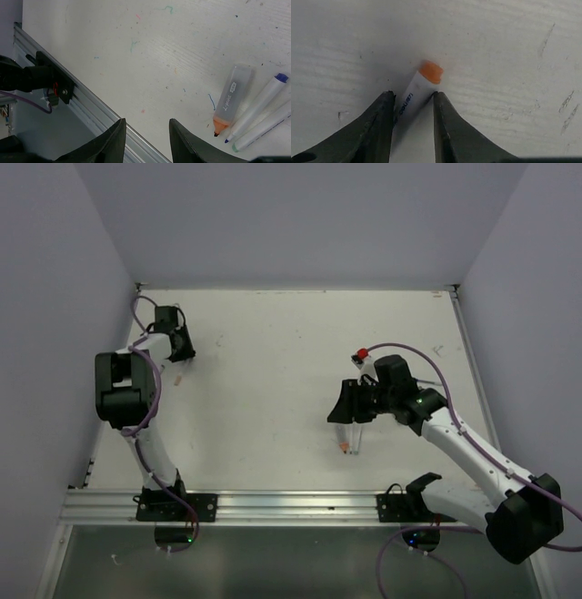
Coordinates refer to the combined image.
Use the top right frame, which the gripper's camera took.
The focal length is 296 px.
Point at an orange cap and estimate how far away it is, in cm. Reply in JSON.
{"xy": [430, 70], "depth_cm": 14.8}
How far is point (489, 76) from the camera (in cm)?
15.3
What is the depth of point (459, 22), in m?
0.144
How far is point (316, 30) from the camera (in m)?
0.138
